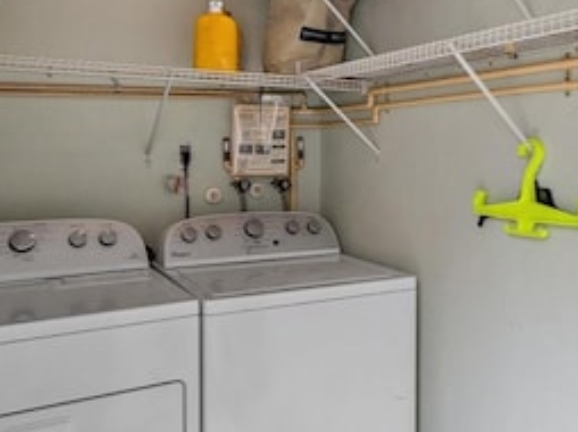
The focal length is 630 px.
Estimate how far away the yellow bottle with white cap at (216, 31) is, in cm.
251.6
